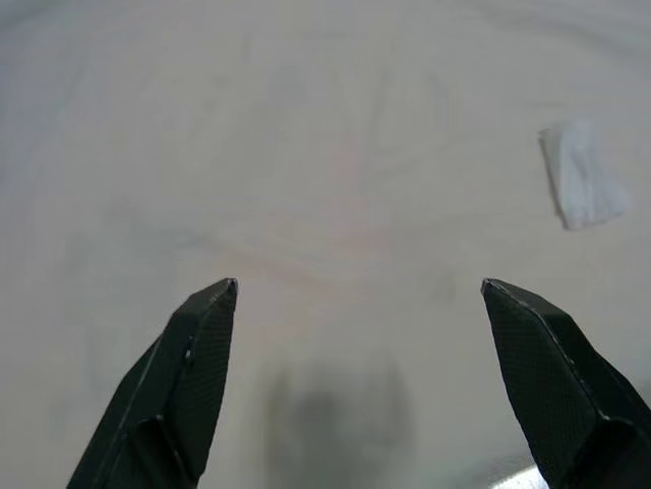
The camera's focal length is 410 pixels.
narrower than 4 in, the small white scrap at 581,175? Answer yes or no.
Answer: yes
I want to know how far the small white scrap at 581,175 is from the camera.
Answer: Around 34.1 cm.
